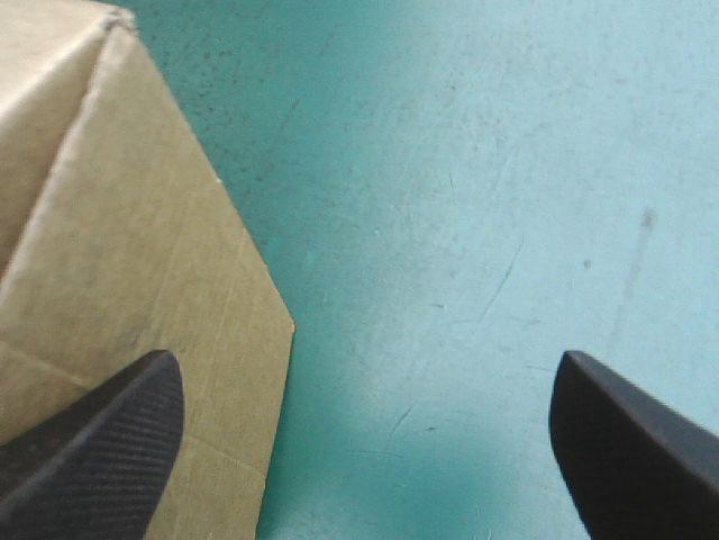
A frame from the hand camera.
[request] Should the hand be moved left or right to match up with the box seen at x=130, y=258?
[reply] left
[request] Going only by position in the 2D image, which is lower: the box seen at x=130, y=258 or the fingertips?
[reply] the fingertips
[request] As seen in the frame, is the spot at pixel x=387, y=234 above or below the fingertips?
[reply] above
